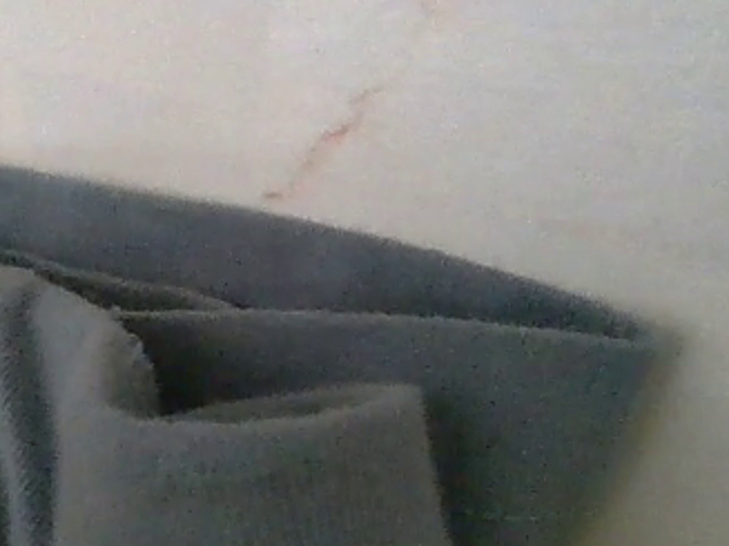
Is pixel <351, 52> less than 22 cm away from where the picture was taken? yes
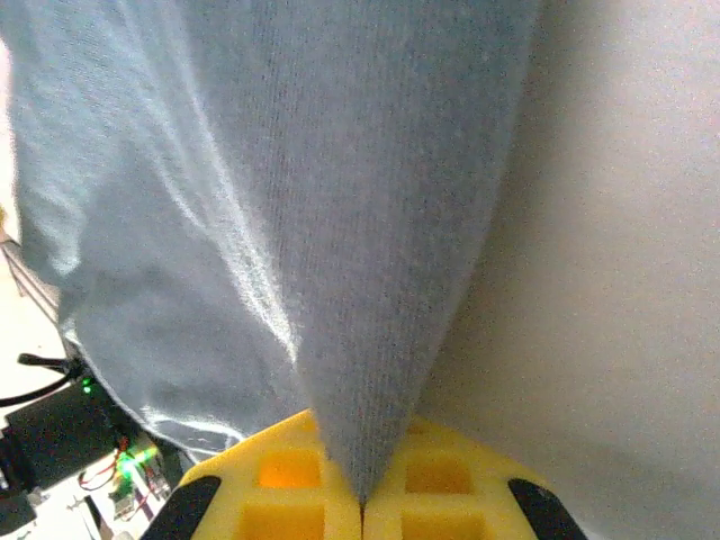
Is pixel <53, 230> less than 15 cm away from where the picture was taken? no
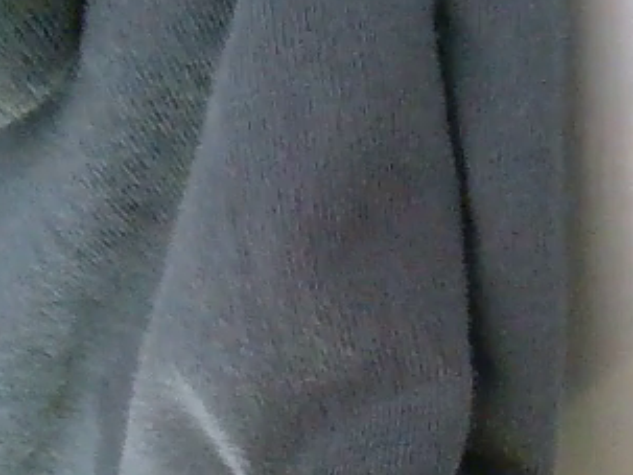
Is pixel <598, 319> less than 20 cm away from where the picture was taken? yes
